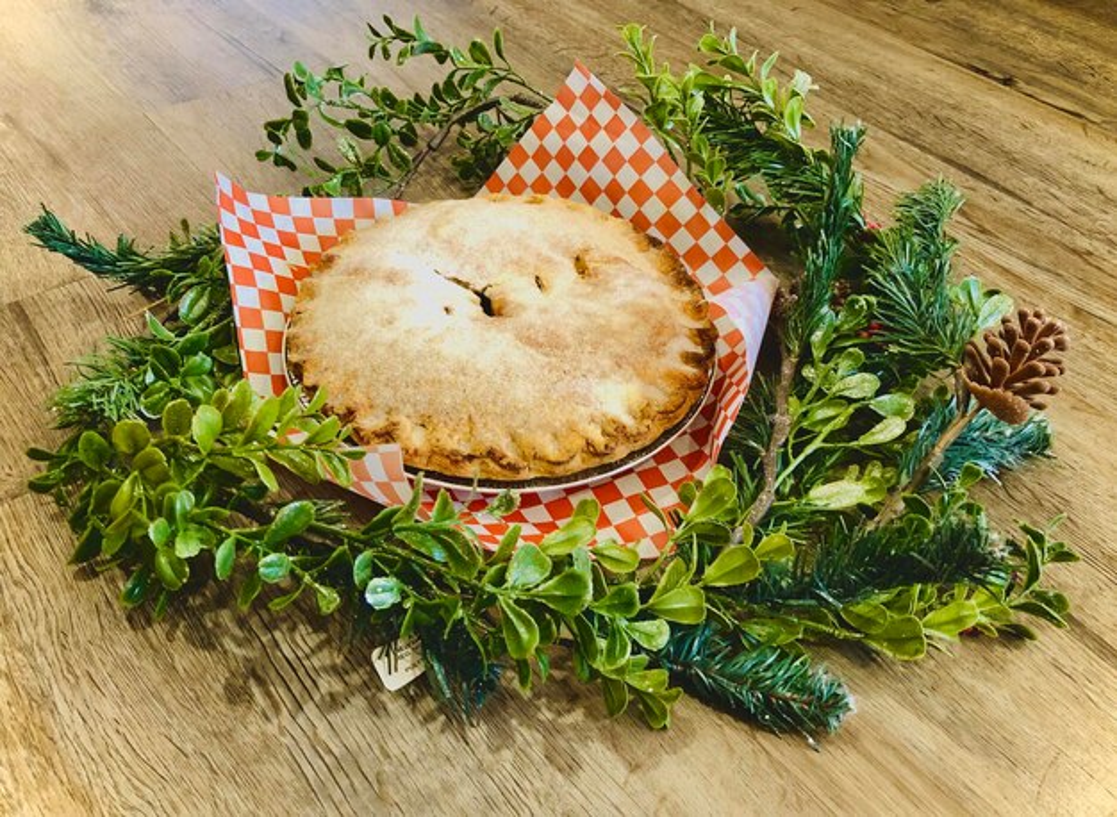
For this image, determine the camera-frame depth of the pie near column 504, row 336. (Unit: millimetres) 814 mm
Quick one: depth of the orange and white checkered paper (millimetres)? 977 mm
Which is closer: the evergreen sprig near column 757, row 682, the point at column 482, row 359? The evergreen sprig near column 757, row 682
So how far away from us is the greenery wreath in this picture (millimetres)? 724 mm
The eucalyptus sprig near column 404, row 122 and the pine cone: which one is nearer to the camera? The pine cone
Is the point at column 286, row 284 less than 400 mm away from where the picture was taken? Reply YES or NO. NO
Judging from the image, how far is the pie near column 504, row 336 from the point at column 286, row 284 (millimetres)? 155 mm
